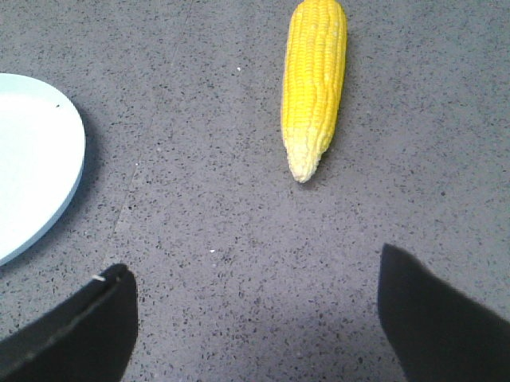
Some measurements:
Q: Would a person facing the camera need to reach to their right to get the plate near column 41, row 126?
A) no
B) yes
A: B
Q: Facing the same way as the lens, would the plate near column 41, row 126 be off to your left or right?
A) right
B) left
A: B
